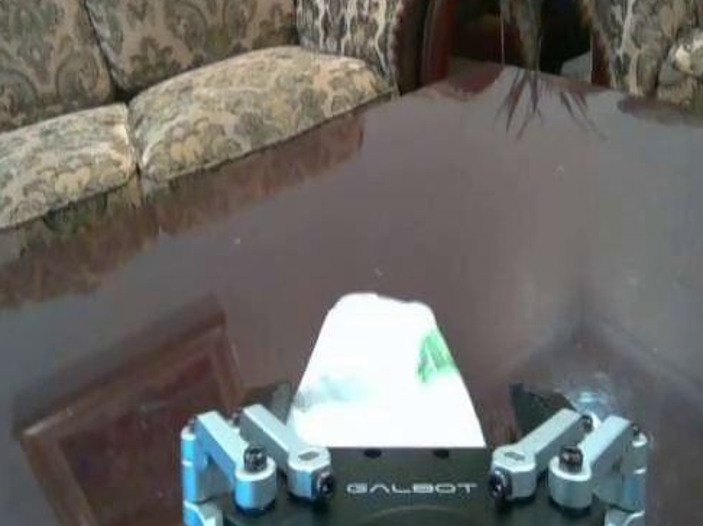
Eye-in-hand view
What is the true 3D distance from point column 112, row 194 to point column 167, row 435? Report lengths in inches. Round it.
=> My estimate is 25 in.
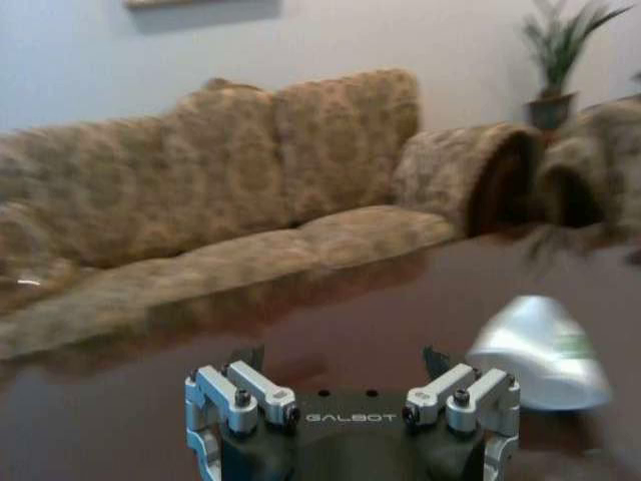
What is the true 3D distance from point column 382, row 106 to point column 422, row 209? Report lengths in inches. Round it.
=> My estimate is 20 in.
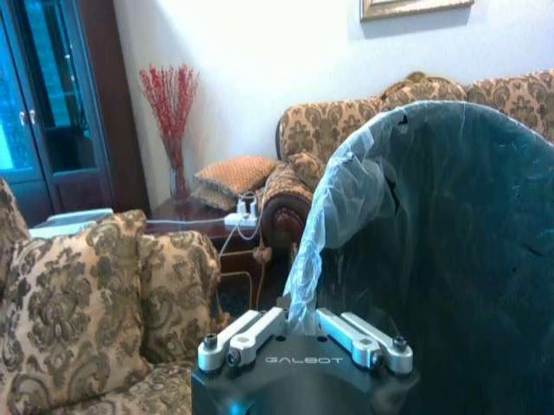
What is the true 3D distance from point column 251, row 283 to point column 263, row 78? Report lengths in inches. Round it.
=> My estimate is 47 in.
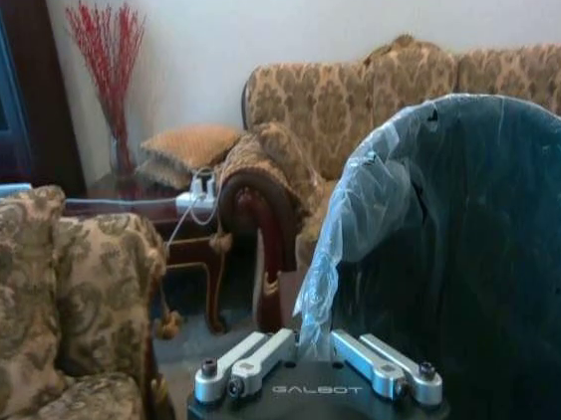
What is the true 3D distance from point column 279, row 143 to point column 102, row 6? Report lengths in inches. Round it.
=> My estimate is 54 in.
